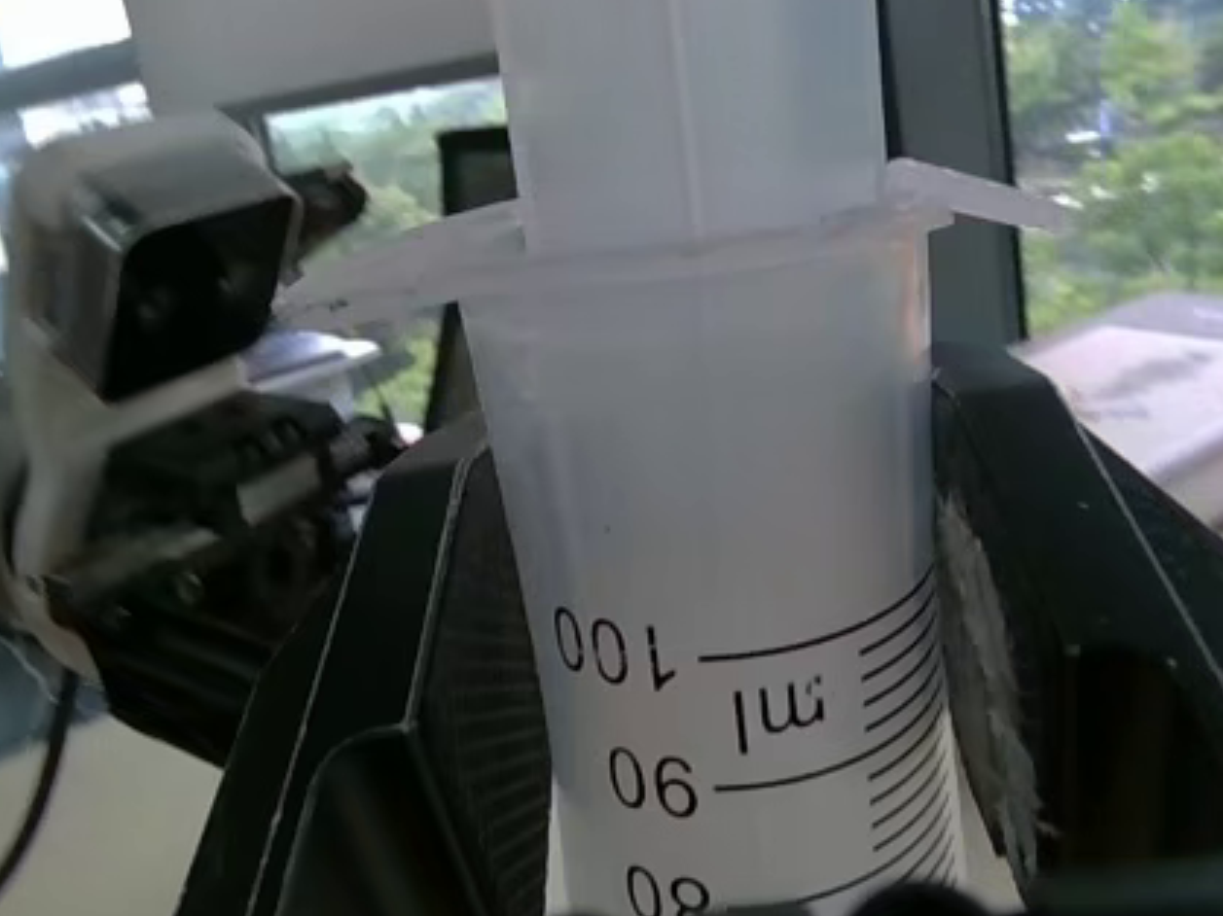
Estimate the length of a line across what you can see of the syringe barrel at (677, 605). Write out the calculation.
Actual size ≈ 2.9 cm
Edge pixels: (533, 627), (929, 568)
Size in pixels = √((929 − 533)² + (627 − 568)²) = 400 px
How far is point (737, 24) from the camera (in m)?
0.072
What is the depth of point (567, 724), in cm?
8.8
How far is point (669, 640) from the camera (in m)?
0.081
